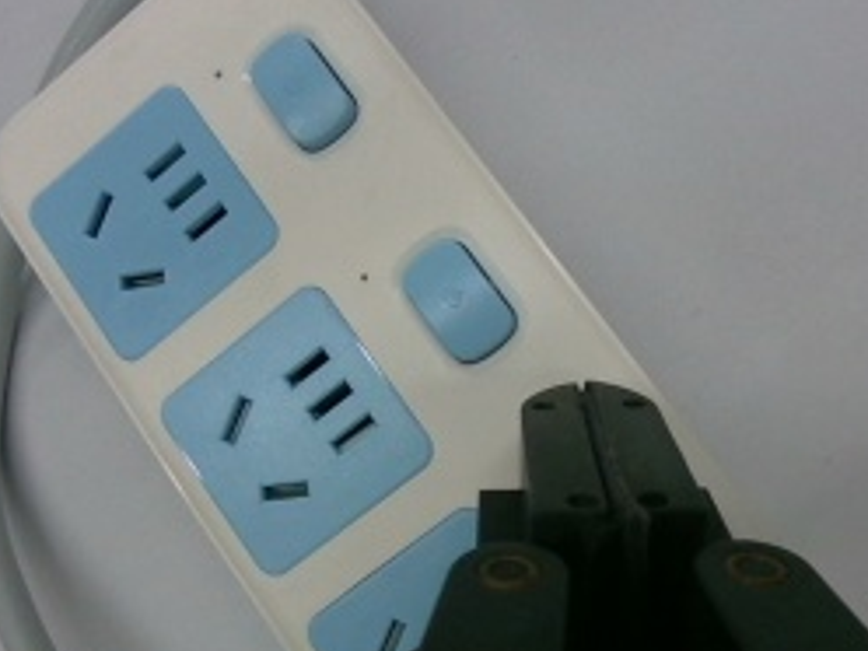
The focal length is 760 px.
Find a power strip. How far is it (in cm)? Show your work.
Location: (323, 302)
Edges: (165, 464), (513, 204)
Size in the image = sqrt((513 - 165)^2 + (464 - 204)^2) = 434 px
True size ≈ 6.8 cm
Depth = focal length * true size / size in the image = 760 * 6.8 / 434 = 11.9 cm
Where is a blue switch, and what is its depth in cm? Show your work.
Location: (313, 106)
Edges: (274, 114), (333, 71)
Size in the image = sqrt((333 - 274)^2 + (114 - 71)^2) = 73 px
True size ≈ 1.2 cm
Depth = focal length * true size / size in the image = 760 * 1.2 / 73 = 12.5 cm
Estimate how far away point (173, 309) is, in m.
0.121
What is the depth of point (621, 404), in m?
0.091
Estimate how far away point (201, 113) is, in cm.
12.1
